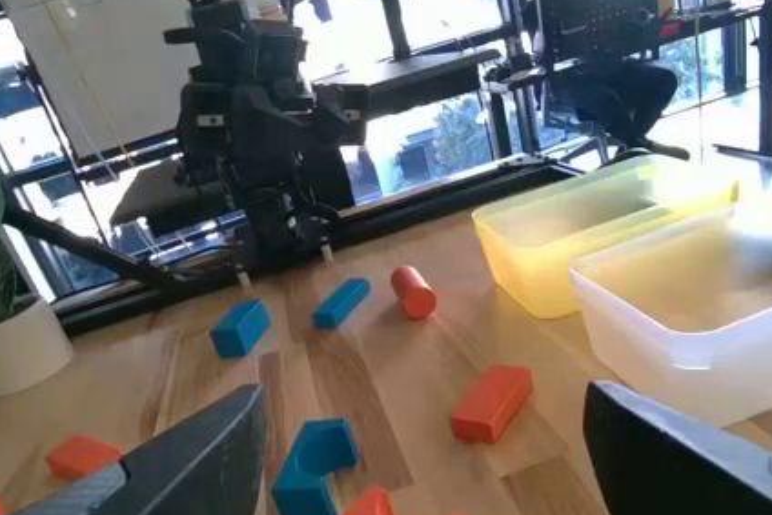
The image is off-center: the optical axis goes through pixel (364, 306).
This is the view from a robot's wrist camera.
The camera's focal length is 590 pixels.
Along the camera's axes (x right, y down, z forward), how many millimeters is the red-orange bar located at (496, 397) from the gripper's fingertips in x, in y, and in z? Make each value positive if it lies on that axis's positive side of the fingertips.
(66, 38, 260)
How would the fingertips need to move, in millimeters along the camera axes x right, y down, z forward, to reach the red cylinder? Give x, y, z.
(25, -30, 411)
